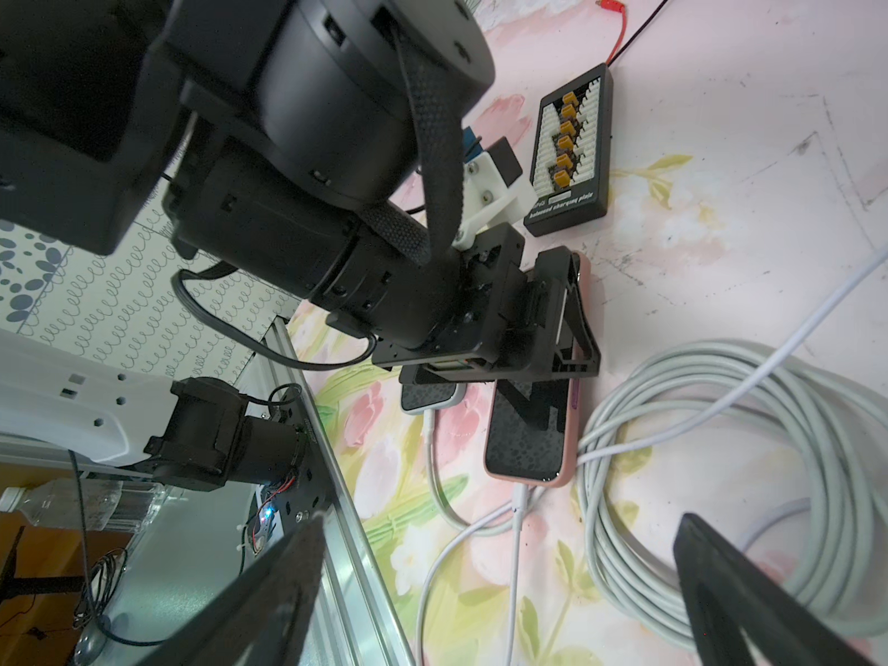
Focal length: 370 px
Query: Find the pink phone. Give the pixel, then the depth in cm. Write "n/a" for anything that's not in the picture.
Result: (533, 426), 23cm
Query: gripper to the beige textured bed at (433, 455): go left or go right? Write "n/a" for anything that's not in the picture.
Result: n/a
